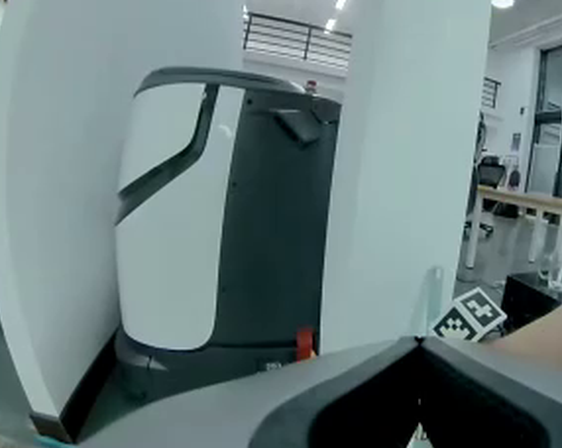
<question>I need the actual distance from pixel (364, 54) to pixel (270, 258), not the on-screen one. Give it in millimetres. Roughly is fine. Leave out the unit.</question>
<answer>606</answer>
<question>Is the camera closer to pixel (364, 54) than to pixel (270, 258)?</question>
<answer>yep</answer>
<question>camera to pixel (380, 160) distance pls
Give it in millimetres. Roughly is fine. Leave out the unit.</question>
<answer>422</answer>
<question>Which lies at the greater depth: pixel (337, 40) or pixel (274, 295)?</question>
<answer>pixel (337, 40)</answer>
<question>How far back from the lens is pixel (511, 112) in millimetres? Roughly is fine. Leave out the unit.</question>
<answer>4982</answer>
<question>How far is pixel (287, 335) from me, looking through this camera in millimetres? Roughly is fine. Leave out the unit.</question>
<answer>923</answer>
